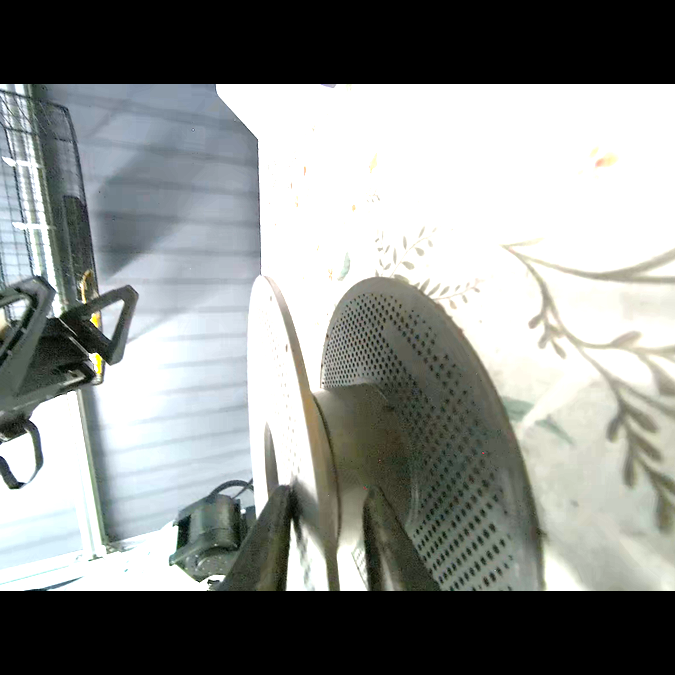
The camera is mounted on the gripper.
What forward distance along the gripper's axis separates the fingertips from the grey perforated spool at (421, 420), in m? roughly 0.033 m
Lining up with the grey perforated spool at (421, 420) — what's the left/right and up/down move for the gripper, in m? 0.041 m right and 0.002 m up
